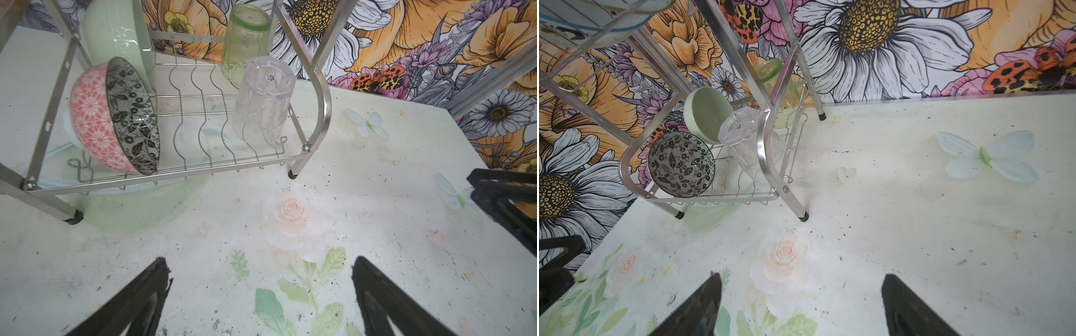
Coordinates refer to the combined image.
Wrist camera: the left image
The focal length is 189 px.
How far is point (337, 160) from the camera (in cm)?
38.2
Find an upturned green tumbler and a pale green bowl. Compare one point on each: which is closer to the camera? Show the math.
Upturned green tumbler: pixel (245, 38), depth ≈ 28.7 cm
Pale green bowl: pixel (116, 35), depth ≈ 21.2 cm
Depths: 21.2 < 28.7
Closer to the camera: pale green bowl
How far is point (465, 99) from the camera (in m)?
0.587
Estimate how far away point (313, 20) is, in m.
0.405
